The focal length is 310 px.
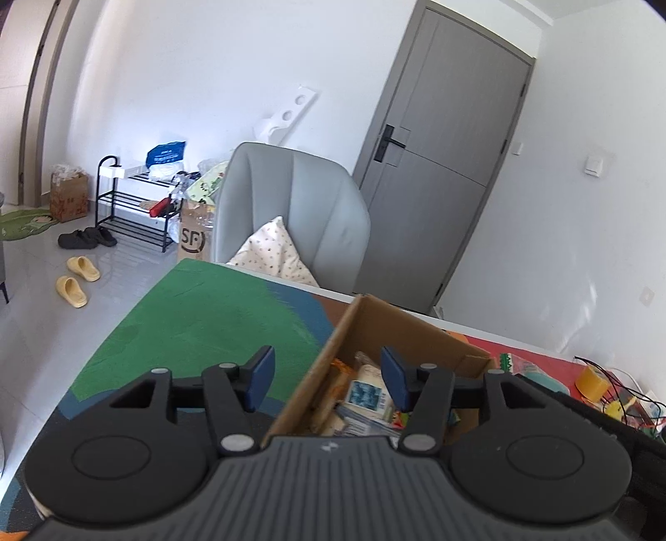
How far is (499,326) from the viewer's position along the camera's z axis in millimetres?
1362

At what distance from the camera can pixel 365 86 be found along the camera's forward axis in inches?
59.53

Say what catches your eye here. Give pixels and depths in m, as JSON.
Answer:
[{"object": "open brown cardboard box", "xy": [410, 339], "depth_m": 0.290}, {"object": "worktop", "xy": [196, 316], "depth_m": 0.339}]

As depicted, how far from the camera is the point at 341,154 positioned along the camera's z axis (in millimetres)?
1697

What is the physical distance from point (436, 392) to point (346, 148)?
1781mm

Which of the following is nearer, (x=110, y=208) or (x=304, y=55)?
(x=304, y=55)

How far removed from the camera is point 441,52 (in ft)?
4.540

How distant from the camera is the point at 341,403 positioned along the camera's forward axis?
8.65 inches

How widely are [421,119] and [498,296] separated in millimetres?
1089

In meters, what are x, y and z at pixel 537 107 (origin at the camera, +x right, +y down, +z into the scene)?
(1.238, -1.011, 1.314)

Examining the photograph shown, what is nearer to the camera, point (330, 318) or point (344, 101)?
point (330, 318)

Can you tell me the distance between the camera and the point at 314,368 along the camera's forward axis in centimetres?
18.8

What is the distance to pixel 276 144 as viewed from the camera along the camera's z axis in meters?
1.584

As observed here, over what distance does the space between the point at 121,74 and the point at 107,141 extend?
1.628ft

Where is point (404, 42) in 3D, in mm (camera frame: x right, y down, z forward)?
(440, -1369, 1370)

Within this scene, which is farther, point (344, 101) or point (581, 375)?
point (344, 101)

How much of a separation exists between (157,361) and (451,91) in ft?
6.352

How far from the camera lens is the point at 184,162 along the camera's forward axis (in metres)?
1.705
